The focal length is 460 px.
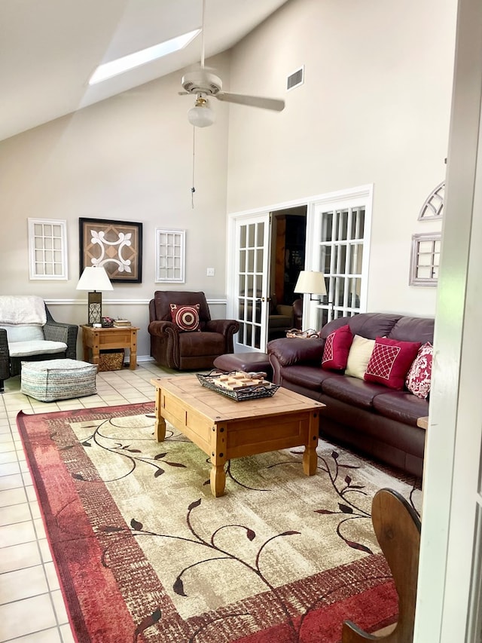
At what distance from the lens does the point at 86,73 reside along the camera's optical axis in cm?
417

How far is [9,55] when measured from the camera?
9.89 ft

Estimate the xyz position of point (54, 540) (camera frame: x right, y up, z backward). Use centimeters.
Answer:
(-83, -98, -205)

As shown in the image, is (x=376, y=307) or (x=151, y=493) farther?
(x=376, y=307)

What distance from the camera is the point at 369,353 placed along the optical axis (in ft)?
11.4

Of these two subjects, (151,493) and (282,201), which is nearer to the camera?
(151,493)

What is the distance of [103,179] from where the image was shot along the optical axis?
5871 millimetres

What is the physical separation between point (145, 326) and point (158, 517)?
13.9 ft

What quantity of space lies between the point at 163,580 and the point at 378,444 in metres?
1.65

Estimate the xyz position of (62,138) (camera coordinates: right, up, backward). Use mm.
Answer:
(-2175, 2235, -5590)

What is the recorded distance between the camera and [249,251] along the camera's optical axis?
6387 mm

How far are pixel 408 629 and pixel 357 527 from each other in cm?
108

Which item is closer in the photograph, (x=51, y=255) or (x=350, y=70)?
(x=350, y=70)

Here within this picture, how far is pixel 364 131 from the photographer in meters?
4.25

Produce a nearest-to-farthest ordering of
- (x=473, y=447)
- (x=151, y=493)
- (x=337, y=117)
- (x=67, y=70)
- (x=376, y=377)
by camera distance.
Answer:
(x=473, y=447) → (x=151, y=493) → (x=376, y=377) → (x=67, y=70) → (x=337, y=117)

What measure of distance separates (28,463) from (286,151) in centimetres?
425

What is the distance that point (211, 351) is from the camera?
5629 mm

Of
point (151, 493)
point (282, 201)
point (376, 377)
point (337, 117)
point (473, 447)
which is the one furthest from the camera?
point (282, 201)

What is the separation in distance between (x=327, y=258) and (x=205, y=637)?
396cm

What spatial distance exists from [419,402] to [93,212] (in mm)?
4669

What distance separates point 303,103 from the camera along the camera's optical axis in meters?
5.04

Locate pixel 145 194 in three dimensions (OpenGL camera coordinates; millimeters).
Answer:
(-1279, 1699, -6145)

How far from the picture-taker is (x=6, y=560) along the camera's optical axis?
6.28 feet
